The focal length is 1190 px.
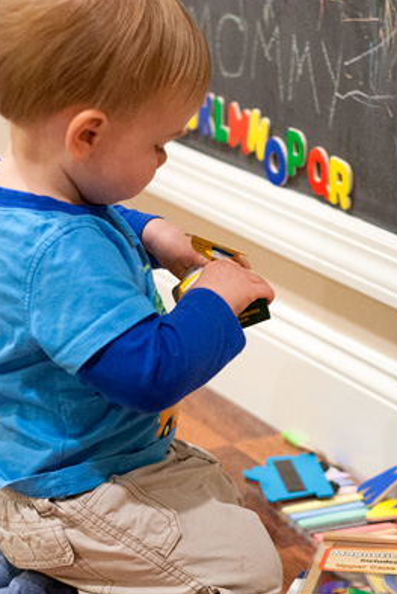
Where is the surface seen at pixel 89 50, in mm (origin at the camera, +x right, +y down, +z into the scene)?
(-93, -210, 1019)

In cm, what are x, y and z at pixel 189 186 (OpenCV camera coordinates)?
(-1, -16, 174)

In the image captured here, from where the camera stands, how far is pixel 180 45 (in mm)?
1044

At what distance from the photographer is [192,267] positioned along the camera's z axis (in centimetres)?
125

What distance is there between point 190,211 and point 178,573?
2.29ft

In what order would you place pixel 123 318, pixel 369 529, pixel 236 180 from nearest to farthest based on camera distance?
pixel 123 318, pixel 369 529, pixel 236 180

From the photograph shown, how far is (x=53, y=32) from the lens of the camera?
1017 millimetres

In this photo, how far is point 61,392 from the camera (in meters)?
1.12

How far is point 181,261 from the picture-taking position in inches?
50.1

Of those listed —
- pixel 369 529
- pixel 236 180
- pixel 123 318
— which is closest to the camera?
pixel 123 318

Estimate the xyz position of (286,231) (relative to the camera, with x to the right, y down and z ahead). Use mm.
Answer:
(114, -85, 1551)

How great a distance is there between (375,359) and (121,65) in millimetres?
581

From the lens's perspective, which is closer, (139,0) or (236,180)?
(139,0)

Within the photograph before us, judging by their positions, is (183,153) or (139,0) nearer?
(139,0)

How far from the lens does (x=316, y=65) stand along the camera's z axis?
1.47 m

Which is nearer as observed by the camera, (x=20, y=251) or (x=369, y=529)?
(x=20, y=251)

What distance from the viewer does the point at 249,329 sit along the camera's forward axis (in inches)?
65.1

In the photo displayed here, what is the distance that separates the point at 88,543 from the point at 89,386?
157mm

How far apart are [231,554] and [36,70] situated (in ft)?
1.67

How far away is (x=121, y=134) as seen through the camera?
107 centimetres

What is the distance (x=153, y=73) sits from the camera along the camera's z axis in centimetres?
104

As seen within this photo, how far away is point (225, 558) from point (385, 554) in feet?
0.53

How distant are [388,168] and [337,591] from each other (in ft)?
1.61
